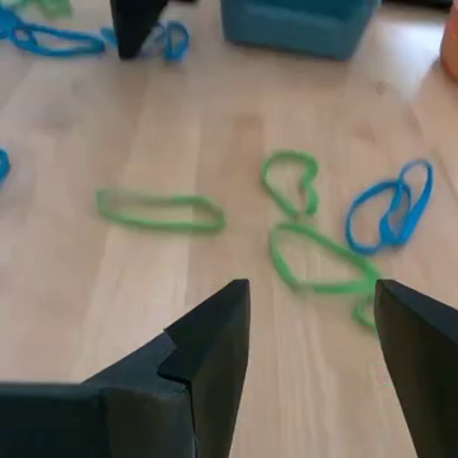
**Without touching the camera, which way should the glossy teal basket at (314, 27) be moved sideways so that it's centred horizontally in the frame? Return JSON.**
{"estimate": "left"}

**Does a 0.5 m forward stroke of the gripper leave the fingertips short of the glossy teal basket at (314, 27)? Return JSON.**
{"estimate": false}

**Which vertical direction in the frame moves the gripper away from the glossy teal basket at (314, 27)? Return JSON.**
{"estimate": "down"}

